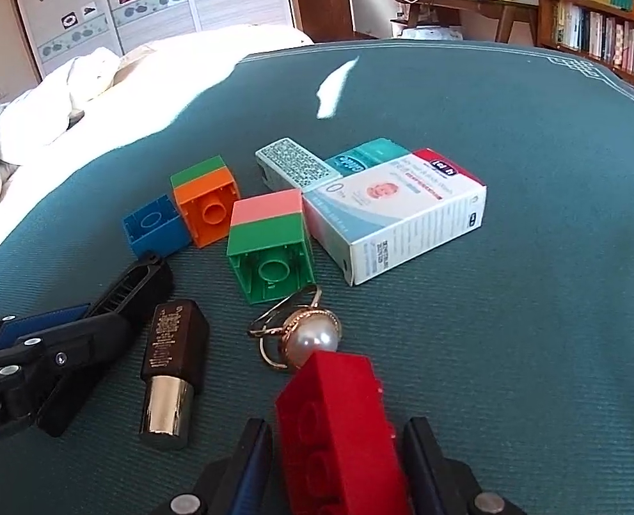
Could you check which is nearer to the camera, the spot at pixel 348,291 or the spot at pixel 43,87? The spot at pixel 348,291.
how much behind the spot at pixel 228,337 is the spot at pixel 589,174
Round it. 4cm.
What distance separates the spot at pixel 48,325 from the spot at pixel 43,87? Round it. 107cm.
